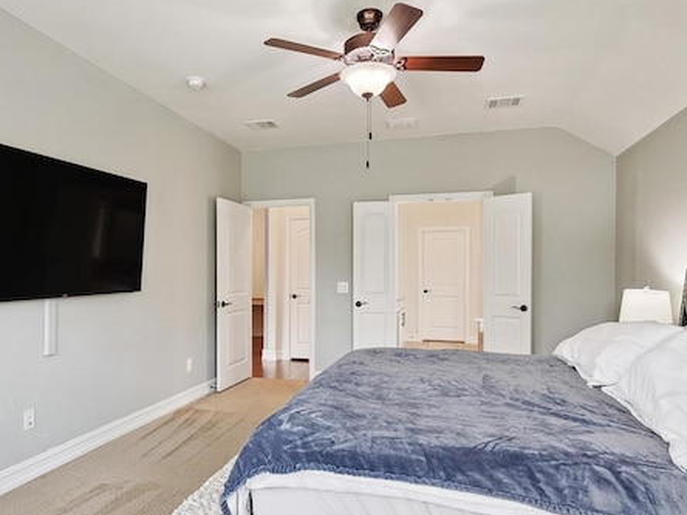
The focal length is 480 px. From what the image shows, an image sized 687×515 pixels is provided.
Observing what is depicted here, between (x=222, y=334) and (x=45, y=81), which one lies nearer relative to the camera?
(x=45, y=81)

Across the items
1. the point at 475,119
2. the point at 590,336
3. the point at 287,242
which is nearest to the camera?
the point at 590,336

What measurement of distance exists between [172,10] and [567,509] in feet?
9.58

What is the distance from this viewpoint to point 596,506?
4.20ft

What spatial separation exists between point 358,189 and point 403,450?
416cm

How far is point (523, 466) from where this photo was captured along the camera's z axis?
136 centimetres

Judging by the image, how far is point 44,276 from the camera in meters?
2.74

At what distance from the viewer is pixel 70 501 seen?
2.44 meters

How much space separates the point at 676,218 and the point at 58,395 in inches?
170

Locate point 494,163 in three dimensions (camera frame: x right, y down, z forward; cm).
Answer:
(152, -95, 505)

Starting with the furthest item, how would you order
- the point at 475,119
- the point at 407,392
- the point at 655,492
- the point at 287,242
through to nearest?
the point at 287,242, the point at 475,119, the point at 407,392, the point at 655,492

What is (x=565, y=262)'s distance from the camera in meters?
4.84

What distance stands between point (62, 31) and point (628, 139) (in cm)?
439

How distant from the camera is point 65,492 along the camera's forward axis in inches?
100

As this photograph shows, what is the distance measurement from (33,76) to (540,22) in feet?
9.99

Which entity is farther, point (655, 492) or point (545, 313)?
point (545, 313)

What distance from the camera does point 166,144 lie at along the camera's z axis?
4.14m

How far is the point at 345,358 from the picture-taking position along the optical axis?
9.40ft

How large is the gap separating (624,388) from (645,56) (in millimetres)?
2234

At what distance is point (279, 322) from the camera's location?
685 centimetres

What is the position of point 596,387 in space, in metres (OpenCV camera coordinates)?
(1.13, 0.59, 2.24)

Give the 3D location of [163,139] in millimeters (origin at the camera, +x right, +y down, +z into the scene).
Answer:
(-1572, -1017, 4095)
